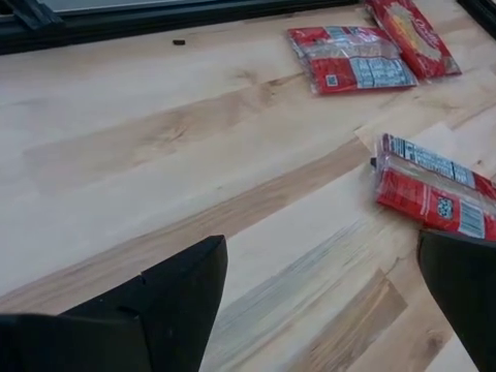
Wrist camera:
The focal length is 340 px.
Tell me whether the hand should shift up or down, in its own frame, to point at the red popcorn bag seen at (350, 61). up
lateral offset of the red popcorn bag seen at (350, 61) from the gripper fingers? right: 6.1 centimeters
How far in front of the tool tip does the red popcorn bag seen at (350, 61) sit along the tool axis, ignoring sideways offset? about 33.2 centimeters
